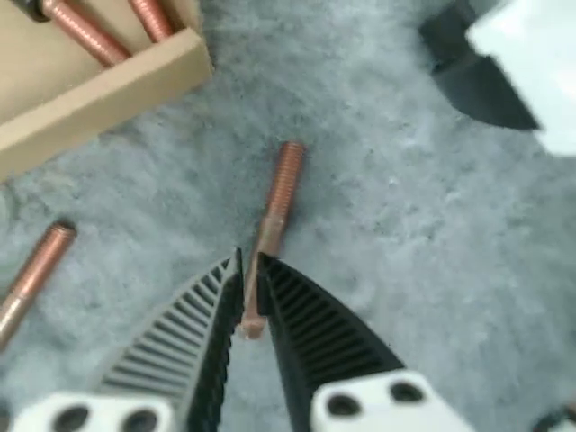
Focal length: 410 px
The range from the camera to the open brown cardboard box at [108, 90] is 4.9 in.
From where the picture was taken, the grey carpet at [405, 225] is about 6.4 in away.
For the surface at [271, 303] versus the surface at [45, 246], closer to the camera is the surface at [271, 303].
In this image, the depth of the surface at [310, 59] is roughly 6.1 in.
